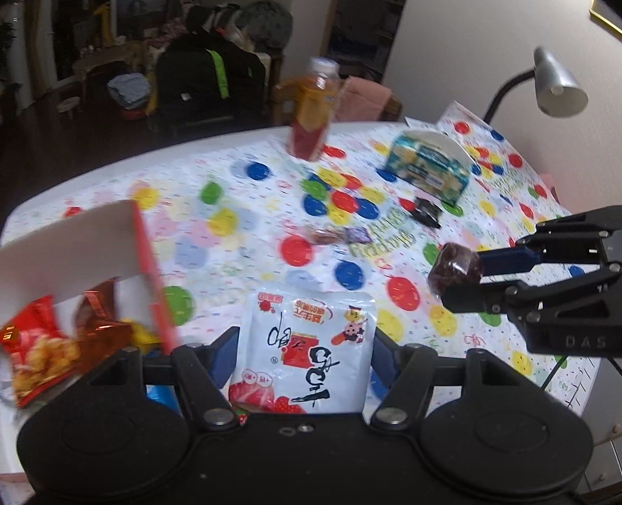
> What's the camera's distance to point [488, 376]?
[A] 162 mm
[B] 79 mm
[B] 79 mm
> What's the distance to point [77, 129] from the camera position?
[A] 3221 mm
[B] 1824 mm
[B] 1824 mm
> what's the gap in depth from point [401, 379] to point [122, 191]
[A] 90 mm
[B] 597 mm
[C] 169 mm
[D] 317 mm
[D] 317 mm
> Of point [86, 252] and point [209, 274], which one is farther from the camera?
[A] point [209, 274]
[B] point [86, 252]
[A] point [209, 274]
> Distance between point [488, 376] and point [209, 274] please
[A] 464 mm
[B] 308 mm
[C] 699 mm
[B] 308 mm
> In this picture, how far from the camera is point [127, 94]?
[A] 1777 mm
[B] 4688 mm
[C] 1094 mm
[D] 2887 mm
[A] 1777 mm
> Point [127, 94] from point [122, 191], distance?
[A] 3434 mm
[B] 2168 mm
[B] 2168 mm
